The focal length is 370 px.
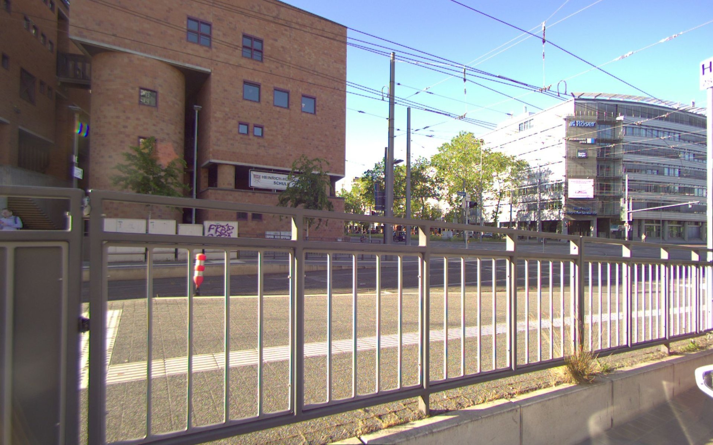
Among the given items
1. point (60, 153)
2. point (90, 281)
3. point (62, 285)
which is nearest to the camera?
point (62, 285)

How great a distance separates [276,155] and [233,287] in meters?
24.0

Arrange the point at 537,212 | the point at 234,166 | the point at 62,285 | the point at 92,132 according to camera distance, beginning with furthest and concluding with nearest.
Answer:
1. the point at 537,212
2. the point at 234,166
3. the point at 92,132
4. the point at 62,285

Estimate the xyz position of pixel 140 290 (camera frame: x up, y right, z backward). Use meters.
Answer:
(-1.34, -4.68, -7.81)

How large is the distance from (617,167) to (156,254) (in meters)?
76.9

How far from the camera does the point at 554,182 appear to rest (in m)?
68.1

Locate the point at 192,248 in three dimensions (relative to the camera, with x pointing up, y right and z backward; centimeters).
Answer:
(-78, -588, -1293)

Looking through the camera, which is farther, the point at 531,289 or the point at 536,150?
the point at 536,150

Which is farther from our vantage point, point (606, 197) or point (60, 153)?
point (606, 197)

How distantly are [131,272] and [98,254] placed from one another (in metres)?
3.23

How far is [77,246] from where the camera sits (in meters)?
11.5

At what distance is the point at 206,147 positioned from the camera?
28191mm

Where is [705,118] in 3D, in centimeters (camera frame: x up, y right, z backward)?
(117, 393, -416)

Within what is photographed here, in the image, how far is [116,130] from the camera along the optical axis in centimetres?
2486

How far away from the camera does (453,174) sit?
68.8 meters

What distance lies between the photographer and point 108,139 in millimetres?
24803

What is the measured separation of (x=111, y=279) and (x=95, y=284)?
0.71 metres

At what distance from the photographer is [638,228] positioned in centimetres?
6759

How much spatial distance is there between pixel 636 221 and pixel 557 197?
51.3ft

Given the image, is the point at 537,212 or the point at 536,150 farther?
the point at 536,150

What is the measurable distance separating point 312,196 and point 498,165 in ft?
145

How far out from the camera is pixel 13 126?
26.4 metres

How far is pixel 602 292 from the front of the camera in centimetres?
768
